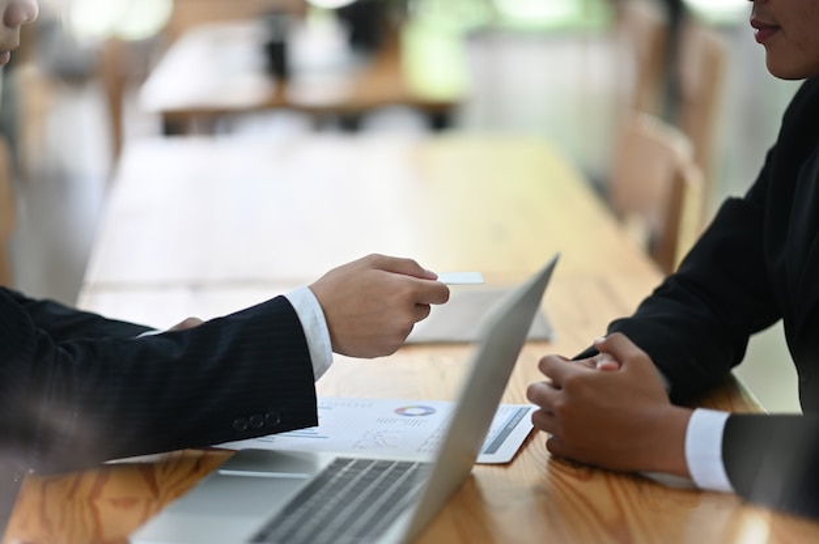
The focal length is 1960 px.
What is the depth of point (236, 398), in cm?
163.4
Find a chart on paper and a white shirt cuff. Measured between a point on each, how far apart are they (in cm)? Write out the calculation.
Chart on paper: at (394, 429), depth: about 168.8 cm
White shirt cuff: at (313, 328), depth: about 164.9 cm
Difference across the image: about 11.1 cm
Depth difference = 168.8 - 164.9 = 3.9 cm
Straight-line distance = sqrt(difference across the image^2 + depth difference^2) = sqrt(11.1^2 + 3.9^2) = 11.8 cm
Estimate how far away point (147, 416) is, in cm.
162.7
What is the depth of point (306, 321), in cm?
164.8
